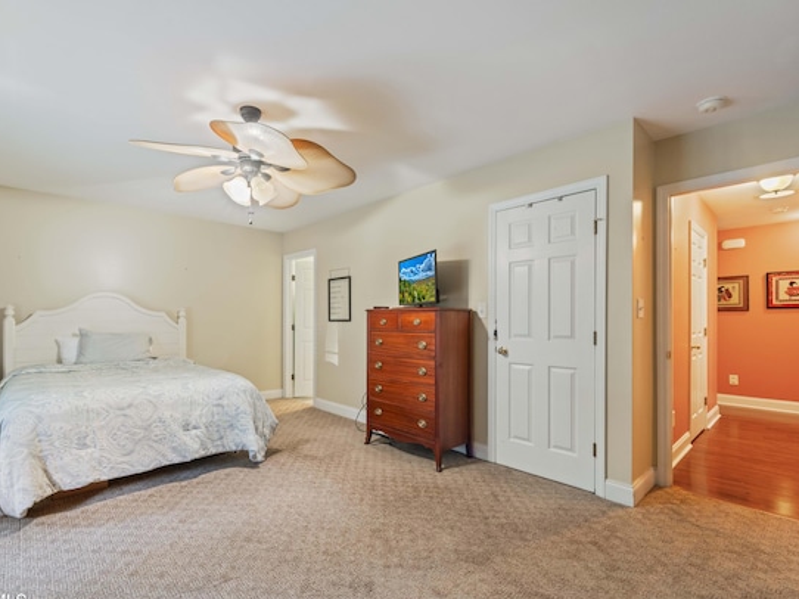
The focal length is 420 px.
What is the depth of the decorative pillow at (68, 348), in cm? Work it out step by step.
Edges: (68, 336), (68, 365)
Physical size: about 28.0 cm
Apparent size = 365 - 336 = 29 px
Distance from the camera = focal length * physical size / apparent size = 420 * 28.0 / 29 = 405.5 cm
